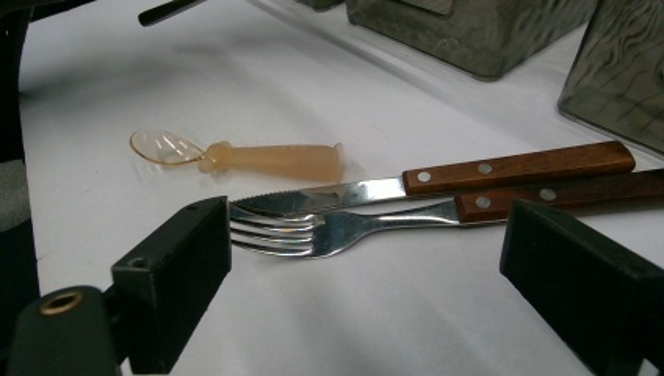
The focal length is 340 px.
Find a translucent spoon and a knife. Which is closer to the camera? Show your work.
Translucent spoon: pixel (310, 162), depth ≈ 17.5 cm
Knife: pixel (602, 159), depth ≈ 14.5 cm
Compare the depths: 14.5 < 17.5
Closer: knife
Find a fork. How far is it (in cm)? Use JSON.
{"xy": [307, 235], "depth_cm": 15.7}
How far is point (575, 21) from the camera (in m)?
0.23
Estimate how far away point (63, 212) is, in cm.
19.5
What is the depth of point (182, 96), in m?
0.26
